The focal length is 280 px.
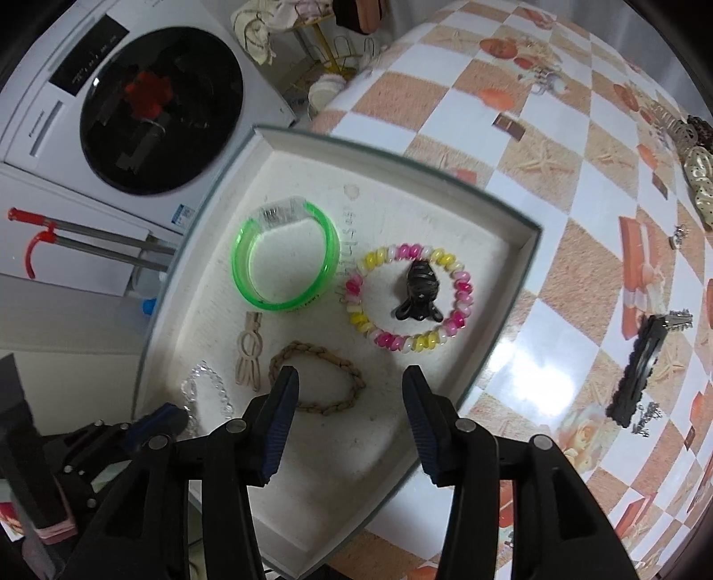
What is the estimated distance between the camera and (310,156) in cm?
18.5

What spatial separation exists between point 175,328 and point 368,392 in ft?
0.569

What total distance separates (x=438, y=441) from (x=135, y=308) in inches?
36.53

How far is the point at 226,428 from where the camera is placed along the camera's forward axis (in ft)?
0.244

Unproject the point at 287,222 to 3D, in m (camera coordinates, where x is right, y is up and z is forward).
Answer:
(-0.043, 0.057, 0.182)

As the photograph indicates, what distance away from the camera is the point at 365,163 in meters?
0.159

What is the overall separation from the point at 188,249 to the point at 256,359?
0.330ft

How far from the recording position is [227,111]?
608mm

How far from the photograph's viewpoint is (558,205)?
140 millimetres

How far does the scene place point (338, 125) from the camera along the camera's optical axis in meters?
0.190

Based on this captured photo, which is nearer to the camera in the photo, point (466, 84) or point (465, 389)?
point (465, 389)

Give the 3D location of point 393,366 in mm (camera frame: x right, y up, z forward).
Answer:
(26, -36, 156)

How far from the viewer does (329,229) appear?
0.161m

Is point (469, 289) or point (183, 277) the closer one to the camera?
point (469, 289)

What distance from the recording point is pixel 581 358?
127mm

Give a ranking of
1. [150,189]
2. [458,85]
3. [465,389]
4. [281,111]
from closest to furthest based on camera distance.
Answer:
[465,389] → [458,85] → [150,189] → [281,111]

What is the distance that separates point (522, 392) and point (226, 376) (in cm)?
20.7

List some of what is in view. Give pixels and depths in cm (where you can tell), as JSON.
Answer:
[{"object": "white tray", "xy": [312, 499], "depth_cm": 16.3}, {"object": "pink-yellow bead bracelet", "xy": [412, 299]}, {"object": "checkered table", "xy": [557, 179], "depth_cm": 14.1}, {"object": "braided brown bracelet", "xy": [319, 379]}, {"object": "green bangle", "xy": [285, 259]}, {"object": "black hair clip", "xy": [642, 361]}]
